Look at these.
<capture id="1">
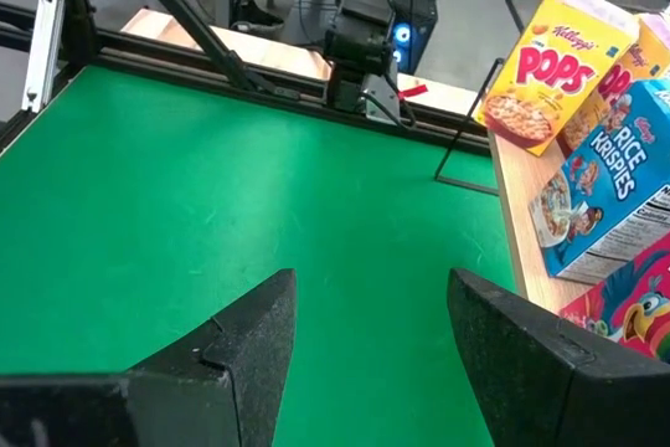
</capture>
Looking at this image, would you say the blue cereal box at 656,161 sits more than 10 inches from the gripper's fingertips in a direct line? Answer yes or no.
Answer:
No.
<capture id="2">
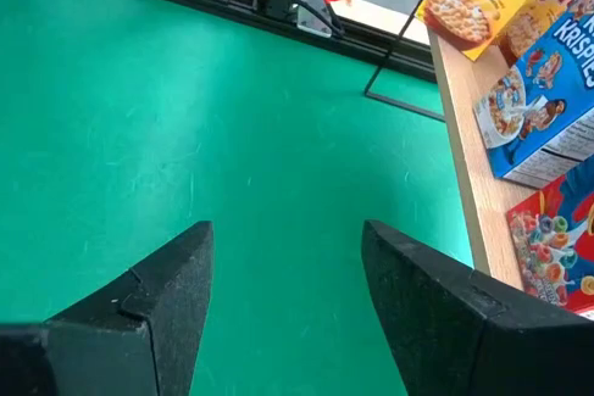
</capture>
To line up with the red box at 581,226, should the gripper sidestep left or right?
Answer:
right
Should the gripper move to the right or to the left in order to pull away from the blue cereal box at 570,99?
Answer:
left
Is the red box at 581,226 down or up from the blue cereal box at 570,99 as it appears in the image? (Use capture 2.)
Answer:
down
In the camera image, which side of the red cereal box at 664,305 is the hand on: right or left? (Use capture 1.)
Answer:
left
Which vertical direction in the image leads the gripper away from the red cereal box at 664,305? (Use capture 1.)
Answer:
up
